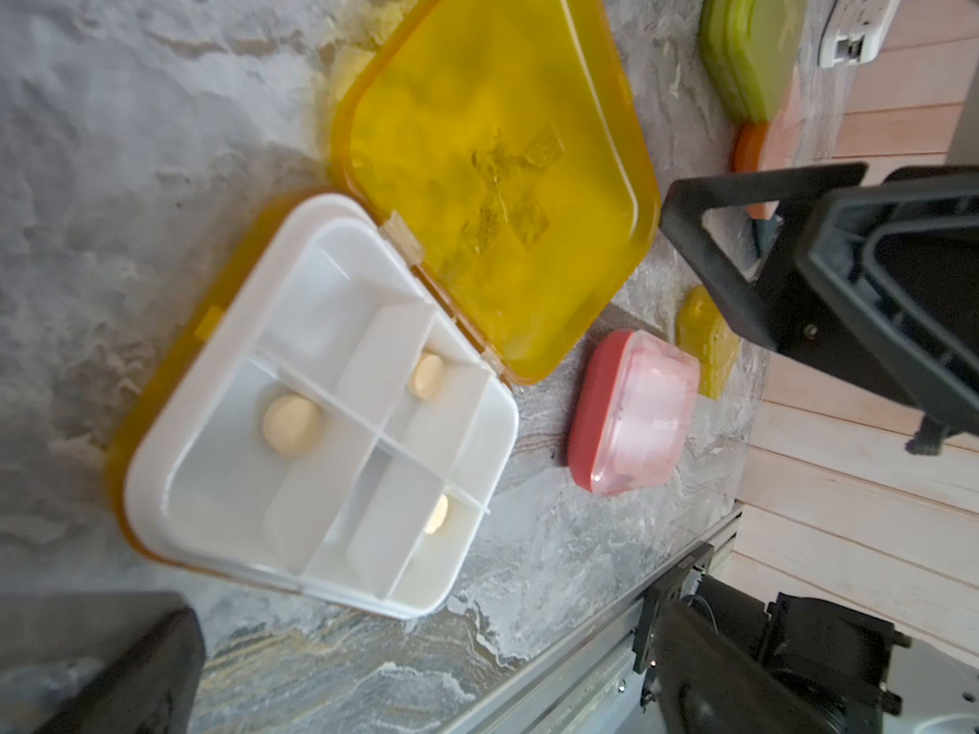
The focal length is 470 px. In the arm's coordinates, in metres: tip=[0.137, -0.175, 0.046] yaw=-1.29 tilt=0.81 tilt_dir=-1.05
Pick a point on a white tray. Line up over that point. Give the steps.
White tray: at (328, 324)
Going straight down, the gripper lands at: (377, 585)
Offset right in the image ≈ 0.001 m
Offset up in the image ≈ 0.054 m
Image right, in the arm's axes = (cos(yaw), sin(yaw)) = (cos(-1.29), sin(-1.29)) = (0.277, -0.961)
Image up, in the arm's axes = (-sin(yaw), cos(yaw)) = (0.961, 0.277)
Move = offset right · image right + offset up · image up = 0.001 · (0.277, -0.961) + 0.054 · (0.961, 0.277) = (0.052, 0.014) m
Target = tip + move = (0.137, -0.175) + (0.052, 0.014) = (0.189, -0.161) m
Length of the move = √(0.052² + 0.014²) = 0.054 m
Lined up already (within 0.02 m)? 0.054 ≥ 0.02, so no
